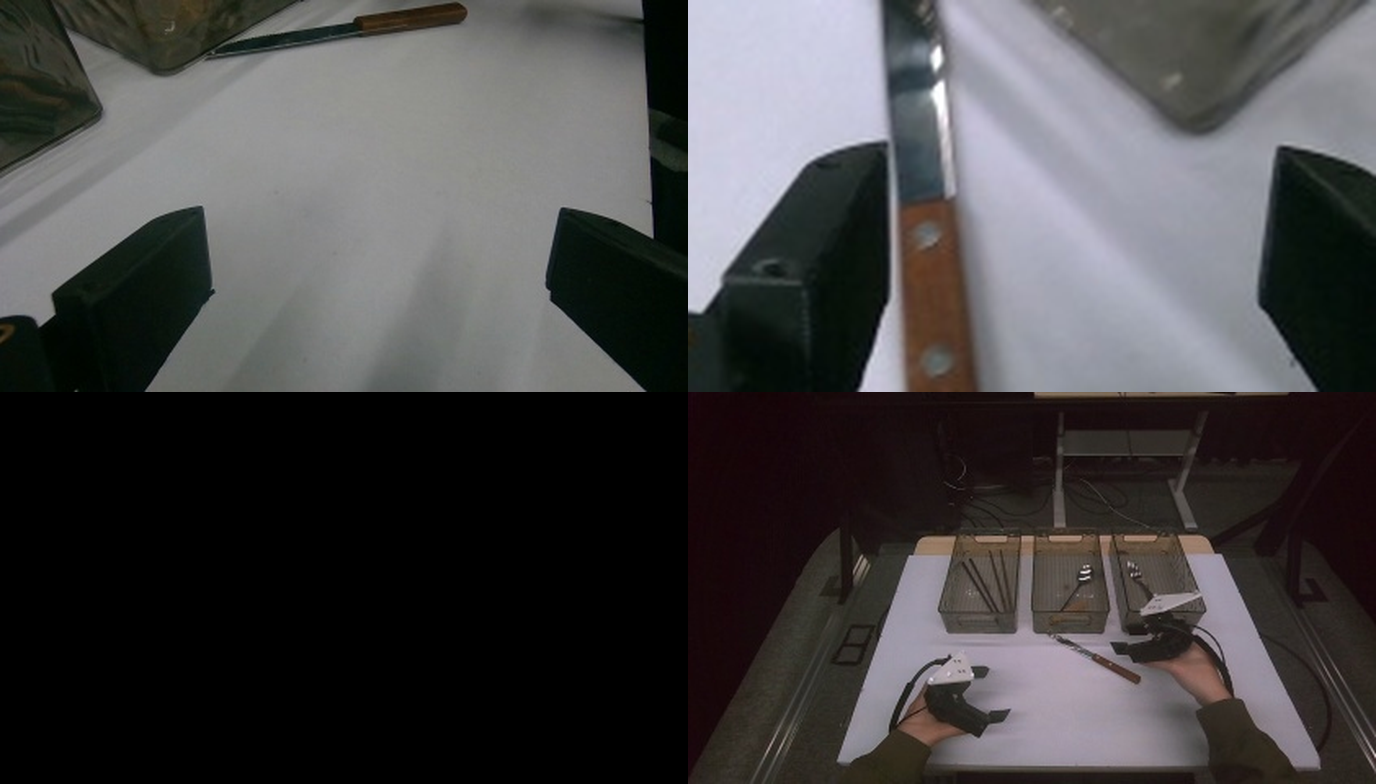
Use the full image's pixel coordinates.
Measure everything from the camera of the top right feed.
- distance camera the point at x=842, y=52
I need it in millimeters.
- ~199 millimeters
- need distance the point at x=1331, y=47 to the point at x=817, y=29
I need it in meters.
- ~0.132 meters
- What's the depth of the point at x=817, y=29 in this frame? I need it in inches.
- ~8.0 inches
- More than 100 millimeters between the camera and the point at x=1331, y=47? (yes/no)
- yes
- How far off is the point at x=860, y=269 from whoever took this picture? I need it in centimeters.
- ~8.7 centimeters
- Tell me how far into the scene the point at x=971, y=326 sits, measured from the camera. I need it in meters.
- ~0.162 meters
